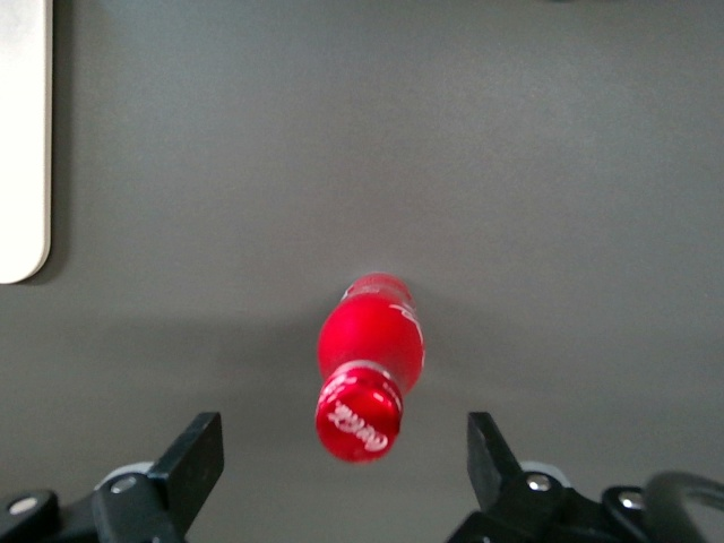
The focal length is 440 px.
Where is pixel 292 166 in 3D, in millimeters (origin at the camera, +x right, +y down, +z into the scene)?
(-53, -74, 308)

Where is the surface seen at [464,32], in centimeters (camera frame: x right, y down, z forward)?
(6.6, -16.3, 29.3)

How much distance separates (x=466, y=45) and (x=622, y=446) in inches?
12.13

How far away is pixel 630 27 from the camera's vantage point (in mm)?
288

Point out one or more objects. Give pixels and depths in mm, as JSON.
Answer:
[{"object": "upright coke bottle", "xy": [369, 360], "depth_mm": 143}]

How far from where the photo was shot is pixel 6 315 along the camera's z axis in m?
0.329

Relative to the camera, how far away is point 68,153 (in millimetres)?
314

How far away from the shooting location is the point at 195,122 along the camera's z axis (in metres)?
0.308

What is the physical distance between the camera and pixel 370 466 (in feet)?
1.078

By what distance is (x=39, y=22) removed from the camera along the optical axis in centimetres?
30.4

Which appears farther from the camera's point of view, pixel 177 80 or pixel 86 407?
pixel 86 407

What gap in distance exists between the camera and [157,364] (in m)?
0.328

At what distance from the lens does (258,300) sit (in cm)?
31.9

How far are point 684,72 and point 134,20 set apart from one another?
37.9 cm

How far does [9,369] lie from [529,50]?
0.450 meters

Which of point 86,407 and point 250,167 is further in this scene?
point 86,407

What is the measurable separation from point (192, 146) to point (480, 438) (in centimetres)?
28.0
